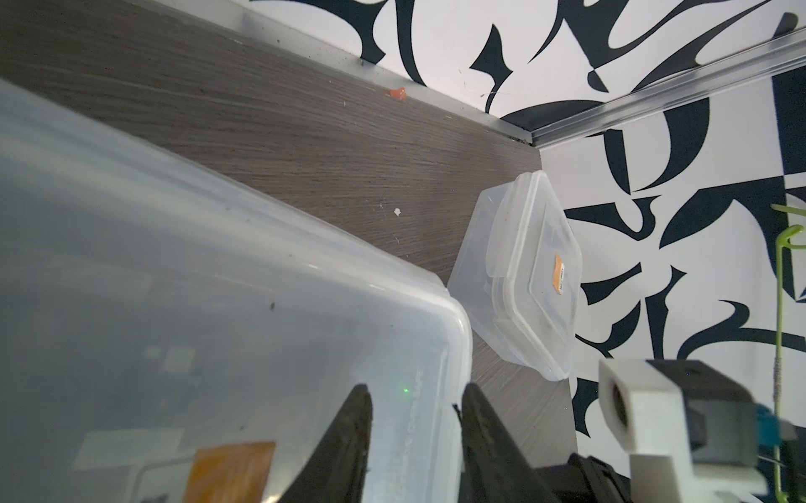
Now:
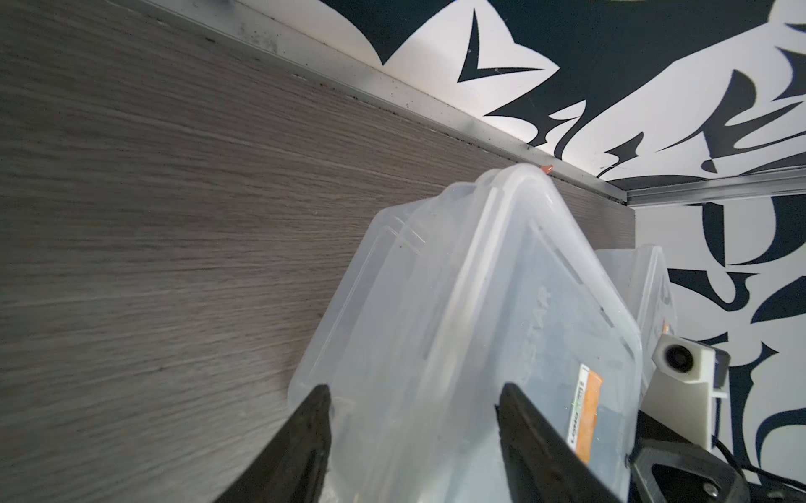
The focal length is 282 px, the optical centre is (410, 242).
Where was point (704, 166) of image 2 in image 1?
[591, 82]
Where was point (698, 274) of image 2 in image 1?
[608, 207]
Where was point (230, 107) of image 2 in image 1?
out of view
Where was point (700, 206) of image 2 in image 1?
[602, 135]
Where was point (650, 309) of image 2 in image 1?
[530, 242]
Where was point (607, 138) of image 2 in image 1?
[461, 46]
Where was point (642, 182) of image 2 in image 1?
[542, 117]
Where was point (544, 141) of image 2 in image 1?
[381, 52]
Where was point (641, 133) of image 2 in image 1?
[495, 31]
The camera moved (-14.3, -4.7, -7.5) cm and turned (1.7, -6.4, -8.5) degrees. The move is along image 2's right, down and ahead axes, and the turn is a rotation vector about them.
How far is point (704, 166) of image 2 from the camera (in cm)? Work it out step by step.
In image 1: (591, 82)
Lens distortion: small, but non-square pixels can throw off triangulation
Estimated depth ≈ 47.1 cm
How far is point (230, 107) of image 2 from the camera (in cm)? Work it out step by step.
In image 1: out of view, so can't triangulate
Estimated depth ≈ 14.3 cm
